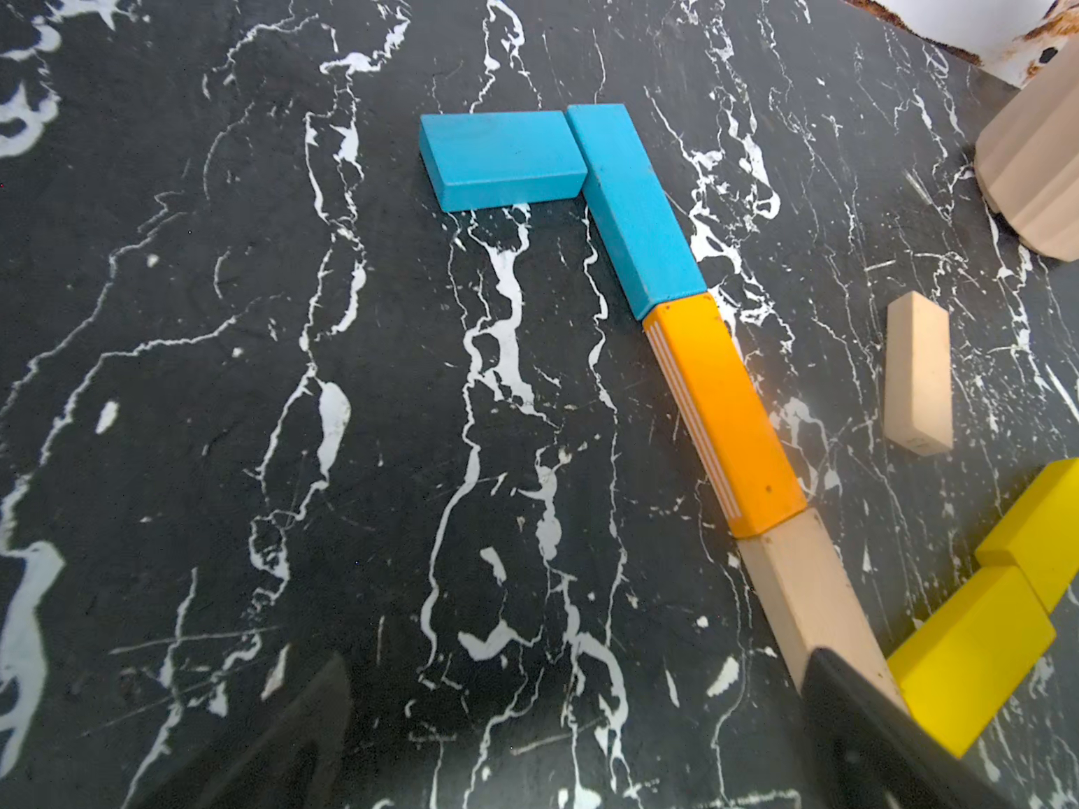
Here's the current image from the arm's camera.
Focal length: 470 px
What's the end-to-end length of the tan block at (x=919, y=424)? 7.7 centimeters
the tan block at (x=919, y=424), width 3.0 centimeters
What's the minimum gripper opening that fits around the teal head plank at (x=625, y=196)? 3.2 centimeters
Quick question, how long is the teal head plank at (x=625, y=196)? 8.9 centimeters
